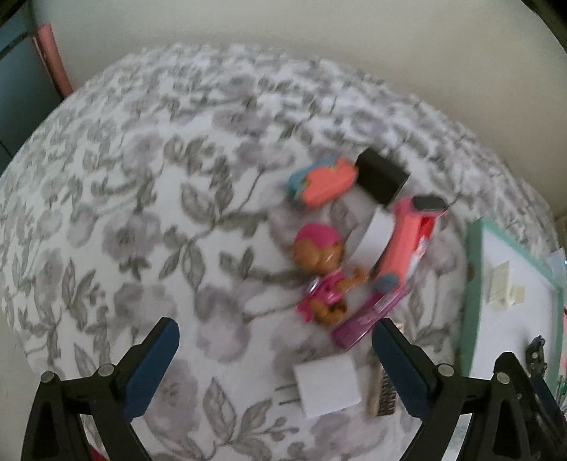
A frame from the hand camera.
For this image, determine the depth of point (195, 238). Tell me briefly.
Close to 201mm.

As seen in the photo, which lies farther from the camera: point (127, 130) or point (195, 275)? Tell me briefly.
Point (127, 130) sits farther back.

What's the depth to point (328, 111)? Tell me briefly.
It's about 293mm away.

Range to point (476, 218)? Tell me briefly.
Looks like 240mm.

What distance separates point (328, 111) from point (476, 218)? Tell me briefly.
I'd say 245mm.

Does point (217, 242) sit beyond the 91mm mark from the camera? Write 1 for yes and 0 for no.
1

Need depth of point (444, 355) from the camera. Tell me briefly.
It's 165mm away.

